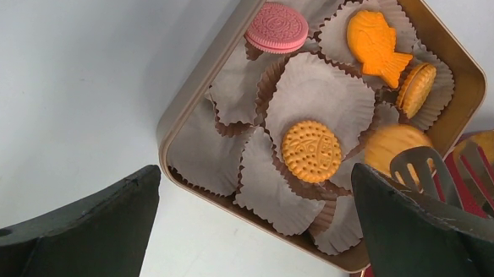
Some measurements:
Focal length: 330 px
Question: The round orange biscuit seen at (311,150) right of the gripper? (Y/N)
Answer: Y.

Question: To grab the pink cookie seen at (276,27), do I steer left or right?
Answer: Right.

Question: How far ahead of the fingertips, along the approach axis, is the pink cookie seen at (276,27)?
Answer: Approximately 4.3 in.

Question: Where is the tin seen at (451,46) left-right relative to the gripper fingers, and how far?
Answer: 5.5 in right.

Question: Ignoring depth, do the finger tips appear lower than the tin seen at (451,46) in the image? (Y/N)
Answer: Y.

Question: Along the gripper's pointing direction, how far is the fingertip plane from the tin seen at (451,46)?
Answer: Approximately 4.6 in.

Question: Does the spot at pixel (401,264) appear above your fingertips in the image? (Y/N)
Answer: N.

